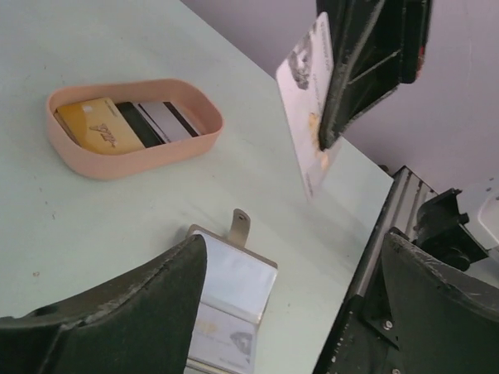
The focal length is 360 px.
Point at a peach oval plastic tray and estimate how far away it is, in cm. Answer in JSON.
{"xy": [97, 165], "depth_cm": 33.8}
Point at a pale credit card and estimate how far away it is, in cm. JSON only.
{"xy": [304, 72], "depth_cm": 15.7}
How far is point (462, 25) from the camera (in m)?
0.583
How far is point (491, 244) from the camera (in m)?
0.386
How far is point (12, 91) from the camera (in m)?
0.373
